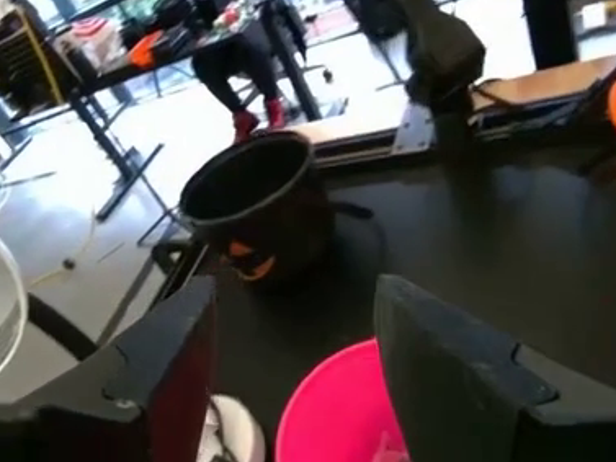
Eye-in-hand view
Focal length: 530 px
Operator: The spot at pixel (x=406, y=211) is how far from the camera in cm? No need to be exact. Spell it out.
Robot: Sixty-eight centimetres.
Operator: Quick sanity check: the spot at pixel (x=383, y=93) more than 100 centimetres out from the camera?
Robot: Yep.
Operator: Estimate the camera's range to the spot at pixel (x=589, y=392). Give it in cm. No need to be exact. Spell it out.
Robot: Seven centimetres.
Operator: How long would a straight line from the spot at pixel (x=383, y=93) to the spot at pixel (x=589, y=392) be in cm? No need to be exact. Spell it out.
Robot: Two hundred seventy-three centimetres.
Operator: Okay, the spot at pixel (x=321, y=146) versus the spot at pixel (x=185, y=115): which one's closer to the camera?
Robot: The spot at pixel (x=321, y=146).
